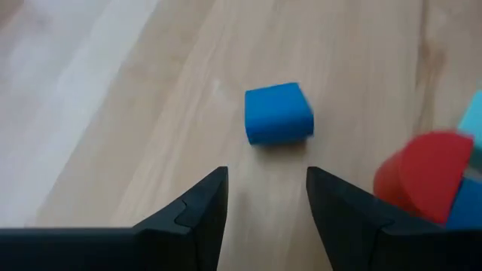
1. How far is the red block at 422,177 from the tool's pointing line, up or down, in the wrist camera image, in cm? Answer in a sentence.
In gripper coordinates, the vertical delta from the gripper's pointing axis to the red block at 422,177 is 1.2 cm up.
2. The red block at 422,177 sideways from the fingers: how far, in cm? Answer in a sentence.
Centering the tool tip on the red block at 422,177 calls for a sideways translation of 5.5 cm to the right.
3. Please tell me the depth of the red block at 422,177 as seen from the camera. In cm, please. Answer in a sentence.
The depth at the red block at 422,177 is 8.8 cm.
